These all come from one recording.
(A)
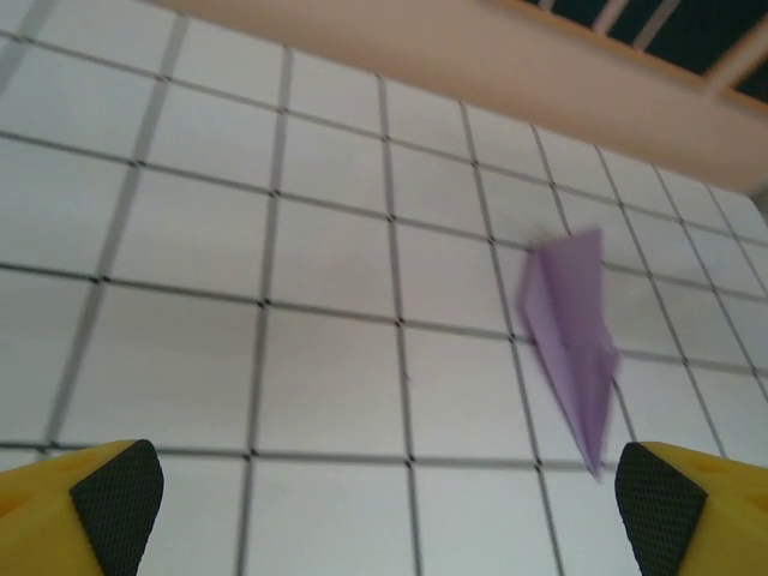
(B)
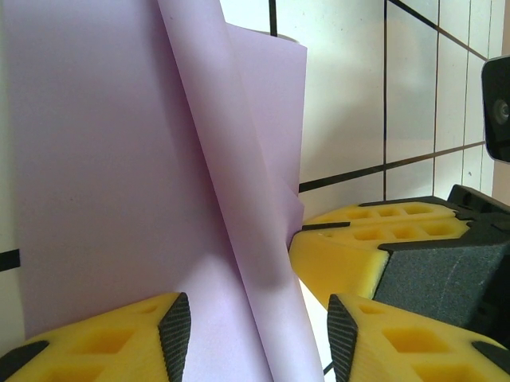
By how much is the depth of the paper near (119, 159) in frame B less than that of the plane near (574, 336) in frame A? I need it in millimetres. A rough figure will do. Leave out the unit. 314
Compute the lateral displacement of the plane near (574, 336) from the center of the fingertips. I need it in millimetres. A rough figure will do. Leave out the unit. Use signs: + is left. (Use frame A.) -158
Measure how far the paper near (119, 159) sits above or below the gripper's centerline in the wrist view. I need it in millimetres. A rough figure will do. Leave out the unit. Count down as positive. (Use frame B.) -43
